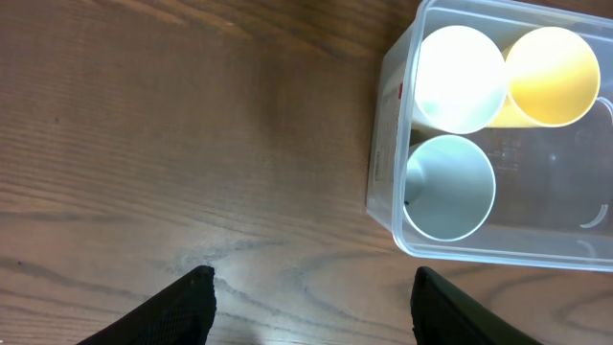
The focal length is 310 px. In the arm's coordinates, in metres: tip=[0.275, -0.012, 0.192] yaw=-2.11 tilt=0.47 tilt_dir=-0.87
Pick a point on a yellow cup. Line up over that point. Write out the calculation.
Yellow cup: at (552, 62)
Going straight down, the gripper lands at: (273, 205)
Gap right in the image ≈ 0.219 m
Gap up in the image ≈ 0.121 m
Image right, in the arm's axes = (cos(yaw), sin(yaw)) = (cos(-2.11), sin(-2.11)) = (-0.513, -0.858)
Image up, in the arm's axes = (-sin(yaw), cos(yaw)) = (0.858, -0.513)
Move = gap right × image right + gap up × image up = 0.219 × (-0.513, -0.858) + 0.121 × (0.858, -0.513) = (-0.009, -0.250) m
New position = tip + move = (0.275, -0.012) + (-0.009, -0.250) = (0.266, -0.262) m
Length of the move = √((-0.009)² + (-0.250)²) = 0.250 m
Lined up before the move (within 0.02 m)? 0.250 ≥ 0.02, so no
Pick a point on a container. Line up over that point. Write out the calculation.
Container: at (546, 229)
Going straight down, the gripper lands at: (273, 205)
Gap right in the image ≈ 0.296 m
Gap up in the image ≈ -0.030 m
Image right, in the arm's axes = (cos(yaw), sin(yaw)) = (cos(-2.11), sin(-2.11)) = (-0.513, -0.858)
Image up, in the arm's axes = (-sin(yaw), cos(yaw)) = (0.858, -0.513)
Move = gap right × image right + gap up × image up = 0.296 × (-0.513, -0.858) + (-0.030) × (0.858, -0.513) = (-0.178, -0.239) m
New position = tip + move = (0.275, -0.012) + (-0.178, -0.239) = (0.097, -0.251) m
Length of the move = √((-0.178)² + (-0.239)²) = 0.298 m
Lined up before the move (within 0.02 m)? 0.298 ≥ 0.02, so no
